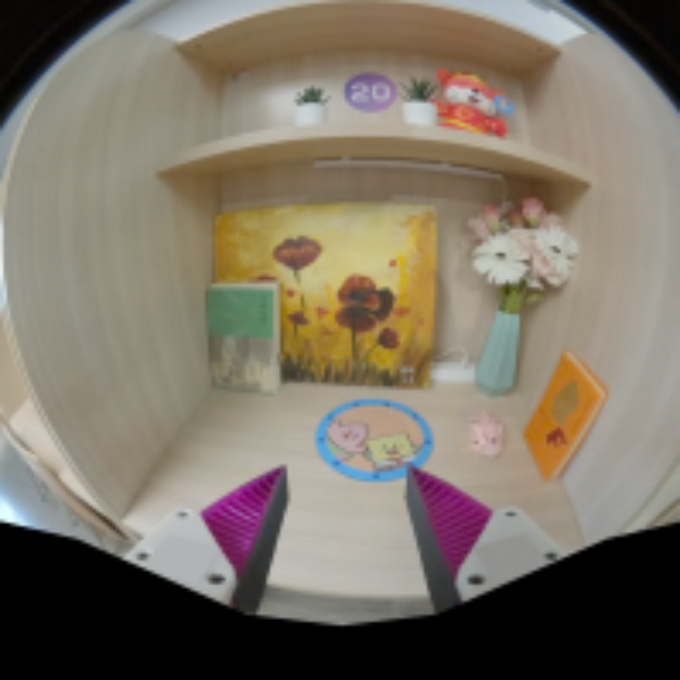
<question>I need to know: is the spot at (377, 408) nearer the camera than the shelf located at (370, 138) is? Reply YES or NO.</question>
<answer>NO</answer>
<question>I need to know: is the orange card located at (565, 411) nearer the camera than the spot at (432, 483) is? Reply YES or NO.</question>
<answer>NO</answer>
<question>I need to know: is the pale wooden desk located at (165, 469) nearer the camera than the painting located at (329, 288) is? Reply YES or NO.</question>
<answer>YES</answer>
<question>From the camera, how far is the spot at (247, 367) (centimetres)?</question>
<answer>65.4 cm.</answer>
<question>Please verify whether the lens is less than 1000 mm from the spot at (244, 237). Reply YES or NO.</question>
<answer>YES</answer>
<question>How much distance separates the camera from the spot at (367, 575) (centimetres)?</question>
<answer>I'd estimate 28.6 cm.</answer>
